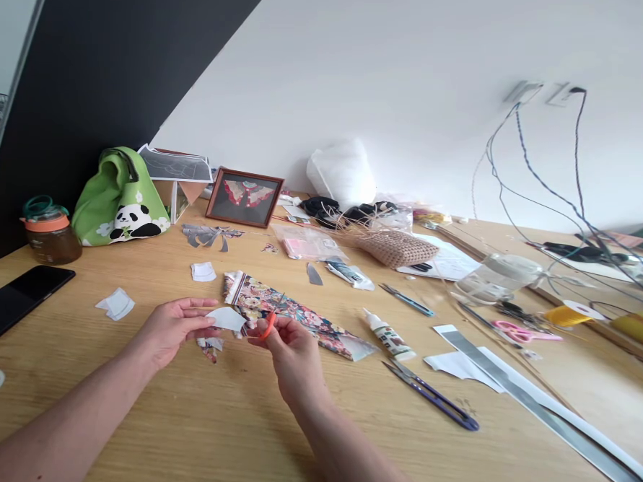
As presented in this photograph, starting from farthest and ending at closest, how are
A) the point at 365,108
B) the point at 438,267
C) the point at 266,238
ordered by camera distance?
the point at 365,108 > the point at 438,267 > the point at 266,238

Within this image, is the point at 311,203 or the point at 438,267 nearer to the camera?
the point at 438,267

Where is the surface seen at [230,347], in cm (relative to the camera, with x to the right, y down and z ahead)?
(-13.8, 22.5, 34.1)

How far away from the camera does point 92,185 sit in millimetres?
368

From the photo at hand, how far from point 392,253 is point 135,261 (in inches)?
26.47

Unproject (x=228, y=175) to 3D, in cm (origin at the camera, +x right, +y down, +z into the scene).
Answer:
(-29.1, -28.9, 69.1)

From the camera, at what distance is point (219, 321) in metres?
0.302

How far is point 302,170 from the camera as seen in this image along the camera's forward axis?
1254 mm

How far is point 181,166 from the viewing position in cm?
53.2

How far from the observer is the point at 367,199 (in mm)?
1242

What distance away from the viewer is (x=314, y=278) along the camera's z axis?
23.46 inches

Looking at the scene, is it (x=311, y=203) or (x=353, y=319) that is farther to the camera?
(x=311, y=203)

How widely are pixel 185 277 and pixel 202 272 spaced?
0.042 meters

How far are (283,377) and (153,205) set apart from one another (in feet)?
1.637

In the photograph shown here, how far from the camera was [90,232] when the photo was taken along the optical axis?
14.16 inches

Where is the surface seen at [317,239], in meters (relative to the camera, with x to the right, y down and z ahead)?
(-0.015, -0.006, 0.782)

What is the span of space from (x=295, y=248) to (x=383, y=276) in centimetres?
25.2

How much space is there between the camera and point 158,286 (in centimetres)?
37.0

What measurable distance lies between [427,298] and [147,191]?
766mm

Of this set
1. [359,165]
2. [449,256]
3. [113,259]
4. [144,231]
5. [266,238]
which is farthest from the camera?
[359,165]

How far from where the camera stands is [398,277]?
754 millimetres

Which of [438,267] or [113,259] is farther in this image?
[438,267]

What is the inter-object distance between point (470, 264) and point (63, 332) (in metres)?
1.133
